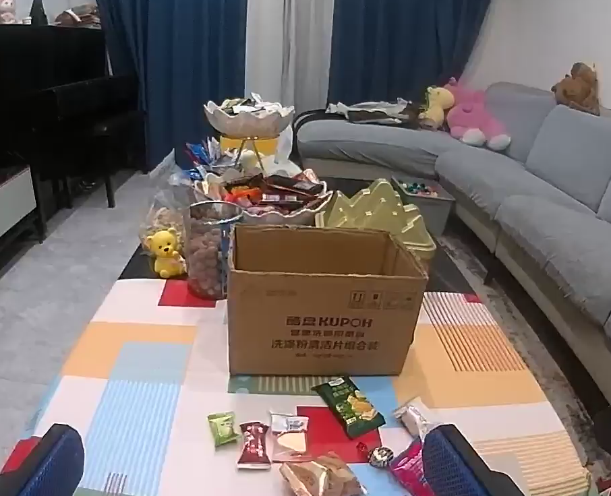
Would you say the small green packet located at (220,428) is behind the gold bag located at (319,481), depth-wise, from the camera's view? yep
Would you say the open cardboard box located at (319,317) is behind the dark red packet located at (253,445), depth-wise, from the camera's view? yep
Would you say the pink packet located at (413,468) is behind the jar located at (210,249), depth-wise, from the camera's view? nope
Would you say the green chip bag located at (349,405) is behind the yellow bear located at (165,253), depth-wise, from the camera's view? nope
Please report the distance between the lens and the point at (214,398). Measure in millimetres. Looks like 472mm.
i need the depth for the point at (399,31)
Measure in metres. Roughly 2.648m from the viewpoint.
